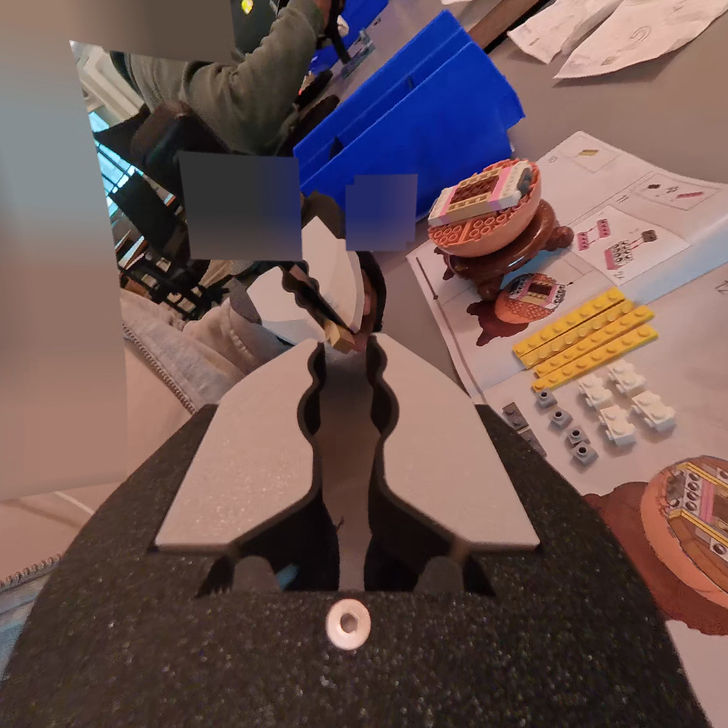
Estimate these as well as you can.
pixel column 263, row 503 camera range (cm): 7
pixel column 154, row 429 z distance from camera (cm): 26
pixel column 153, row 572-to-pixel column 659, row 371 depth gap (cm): 13
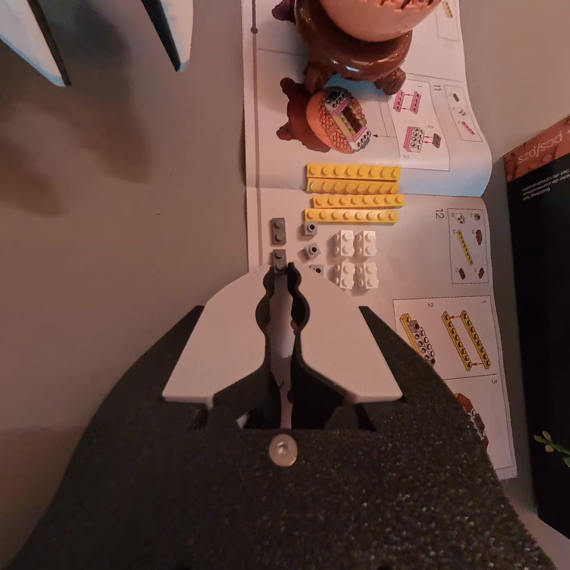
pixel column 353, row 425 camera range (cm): 6
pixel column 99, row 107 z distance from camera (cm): 14
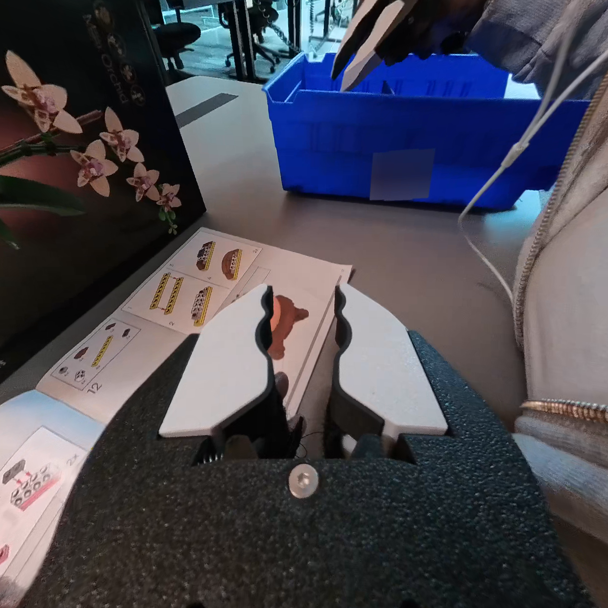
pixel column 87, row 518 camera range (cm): 5
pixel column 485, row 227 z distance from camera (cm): 29
